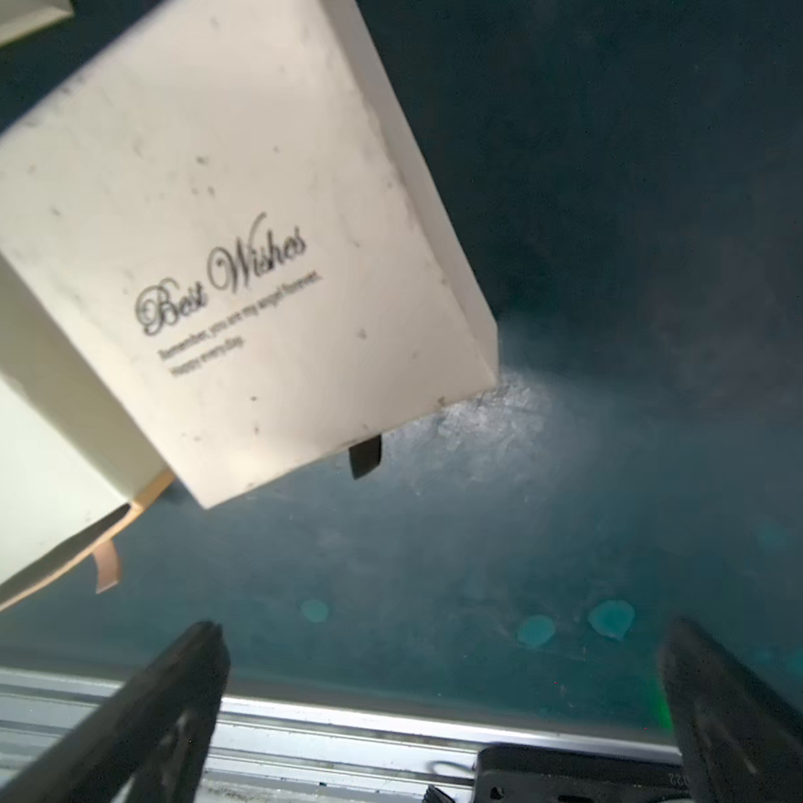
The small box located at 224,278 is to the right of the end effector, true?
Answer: no
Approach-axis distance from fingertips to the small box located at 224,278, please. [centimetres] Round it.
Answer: around 2 cm
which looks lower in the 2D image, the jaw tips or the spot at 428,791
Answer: the spot at 428,791
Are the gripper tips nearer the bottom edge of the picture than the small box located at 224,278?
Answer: yes
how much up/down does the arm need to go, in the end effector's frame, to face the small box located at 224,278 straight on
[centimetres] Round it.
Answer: 7 cm up
